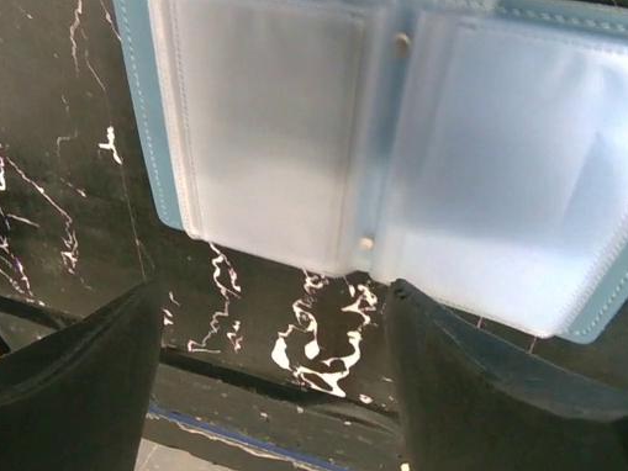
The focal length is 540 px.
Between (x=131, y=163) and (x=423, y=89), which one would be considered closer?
(x=423, y=89)

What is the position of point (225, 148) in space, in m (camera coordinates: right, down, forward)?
(-0.028, -0.027, 0.163)

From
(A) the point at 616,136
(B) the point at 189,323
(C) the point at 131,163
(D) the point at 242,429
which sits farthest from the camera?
(D) the point at 242,429

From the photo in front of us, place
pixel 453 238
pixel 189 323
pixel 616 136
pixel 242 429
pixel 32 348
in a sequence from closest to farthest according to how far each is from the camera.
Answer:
pixel 32 348
pixel 616 136
pixel 453 238
pixel 189 323
pixel 242 429

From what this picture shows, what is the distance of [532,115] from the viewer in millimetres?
130

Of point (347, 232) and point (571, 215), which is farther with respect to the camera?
point (347, 232)

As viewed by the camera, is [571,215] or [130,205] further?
[130,205]

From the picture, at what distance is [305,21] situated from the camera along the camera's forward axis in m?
0.130

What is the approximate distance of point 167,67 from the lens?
0.147m

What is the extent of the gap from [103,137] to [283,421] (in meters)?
0.203

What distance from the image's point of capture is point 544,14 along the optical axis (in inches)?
4.71

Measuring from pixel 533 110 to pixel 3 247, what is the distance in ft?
0.824

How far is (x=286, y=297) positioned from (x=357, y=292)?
0.032m

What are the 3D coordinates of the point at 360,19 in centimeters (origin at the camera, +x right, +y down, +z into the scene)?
(1.1, -5.2, 12.7)

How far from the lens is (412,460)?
122 millimetres

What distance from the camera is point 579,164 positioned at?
134 millimetres

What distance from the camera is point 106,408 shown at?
10.0 centimetres

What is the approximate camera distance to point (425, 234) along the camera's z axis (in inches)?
6.49

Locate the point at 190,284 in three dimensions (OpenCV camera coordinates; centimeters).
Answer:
(-5.6, 2.2, 24.0)

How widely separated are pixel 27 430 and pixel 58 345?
2.5cm

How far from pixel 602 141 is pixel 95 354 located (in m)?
0.120

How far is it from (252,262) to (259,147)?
0.226 ft

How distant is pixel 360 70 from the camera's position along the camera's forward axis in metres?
0.135
